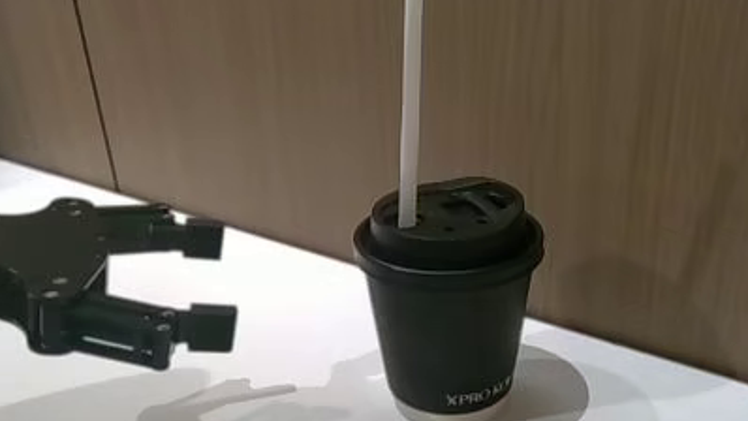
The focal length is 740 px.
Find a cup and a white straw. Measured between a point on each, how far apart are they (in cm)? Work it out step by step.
Cup: at (448, 279), depth ≈ 31.9 cm
White straw: at (403, 213), depth ≈ 33.7 cm
Difference in the image plane ≈ 3.6 cm
Depth difference = 33.7 − 31.9 = 1.8 cm
Straight-line distance = √(difference in the image plane² + depth difference²) = √(3.6² + 1.8²) = 4.0 cm
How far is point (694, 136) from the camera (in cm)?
36.0
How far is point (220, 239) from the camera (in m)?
0.364
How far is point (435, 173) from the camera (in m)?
0.470
